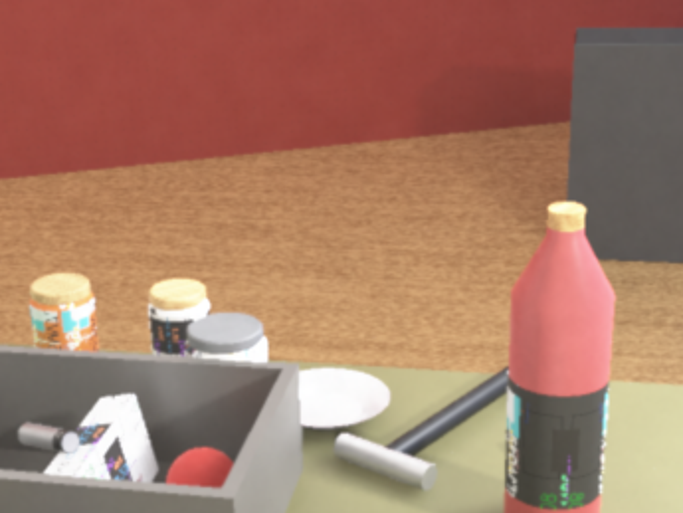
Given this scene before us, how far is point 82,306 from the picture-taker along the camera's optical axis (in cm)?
147.9

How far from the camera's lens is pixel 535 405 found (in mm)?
1148

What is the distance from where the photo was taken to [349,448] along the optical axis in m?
1.328

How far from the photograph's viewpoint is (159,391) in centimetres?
131.4

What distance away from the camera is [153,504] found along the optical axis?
1066 mm

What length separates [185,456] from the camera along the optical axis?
3.992ft

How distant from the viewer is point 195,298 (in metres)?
1.426

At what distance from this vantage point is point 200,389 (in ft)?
4.278

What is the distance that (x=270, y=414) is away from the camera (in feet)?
3.895

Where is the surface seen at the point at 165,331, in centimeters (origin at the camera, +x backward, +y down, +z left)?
(-142.9, 8.3, 19.6)
